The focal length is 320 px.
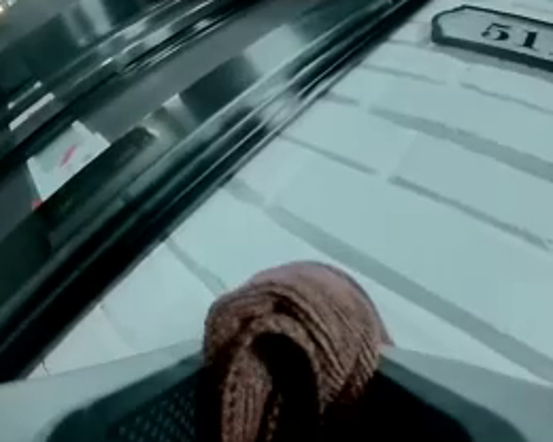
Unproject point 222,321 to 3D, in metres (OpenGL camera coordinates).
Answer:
(-0.014, -0.025, -0.080)

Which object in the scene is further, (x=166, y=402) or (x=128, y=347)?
(x=128, y=347)

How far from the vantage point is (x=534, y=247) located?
0.158m

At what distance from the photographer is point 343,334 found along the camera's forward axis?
76 millimetres

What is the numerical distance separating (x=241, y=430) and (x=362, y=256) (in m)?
0.133

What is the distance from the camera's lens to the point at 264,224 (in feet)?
0.731

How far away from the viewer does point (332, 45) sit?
292 millimetres

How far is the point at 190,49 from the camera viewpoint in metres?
0.970

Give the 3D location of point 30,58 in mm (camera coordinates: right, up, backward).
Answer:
(-1398, 868, -1427)

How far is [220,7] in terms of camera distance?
103.7 centimetres

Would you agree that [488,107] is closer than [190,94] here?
Yes

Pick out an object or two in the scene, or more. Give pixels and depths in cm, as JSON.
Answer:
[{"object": "bunched cloth", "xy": [292, 351], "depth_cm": 7.2}, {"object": "number plate", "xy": [549, 52], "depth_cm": 23.7}]

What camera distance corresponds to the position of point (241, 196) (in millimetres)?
242

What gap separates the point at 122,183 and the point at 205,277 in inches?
3.68

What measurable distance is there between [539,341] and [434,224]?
3.50 inches

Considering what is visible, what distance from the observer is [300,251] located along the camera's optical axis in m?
0.203

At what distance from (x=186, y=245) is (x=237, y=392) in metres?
0.166

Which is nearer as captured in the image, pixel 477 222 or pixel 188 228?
pixel 477 222
